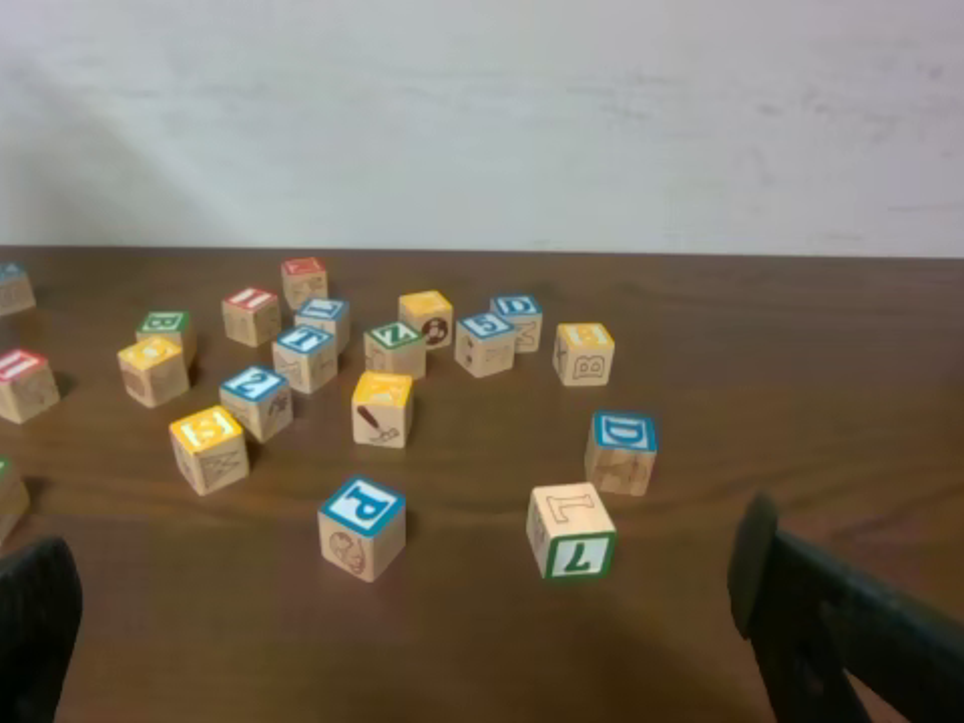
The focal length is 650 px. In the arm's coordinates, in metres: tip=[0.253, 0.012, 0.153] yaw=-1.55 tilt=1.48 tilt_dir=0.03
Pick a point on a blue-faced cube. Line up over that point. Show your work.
Blue-faced cube: at (362, 513)
Where the gripper would land: below the picture
Offset right in the picture ≈ -0.021 m
Offset up in the picture ≈ 0.150 m
Picture right, in the arm's axes = (cos(yaw), sin(yaw)) = (cos(-1.55), sin(-1.55)) = (0.021, -1.000)
Picture up, in the arm's axes = (-sin(yaw), cos(yaw)) = (1.000, 0.021)
Move = offset right × picture right + offset up × picture up = -0.021 × (0.021, -1.000) + 0.150 × (1.000, 0.021) = (0.150, 0.024) m
New position = tip + move = (0.253, 0.012) + (0.150, 0.024) = (0.403, 0.036) m
Distance to move = √(0.150² + 0.024²) = 0.152 m
Lined up before moving (within 0.02 m)? 0.152 ≥ 0.02, so no
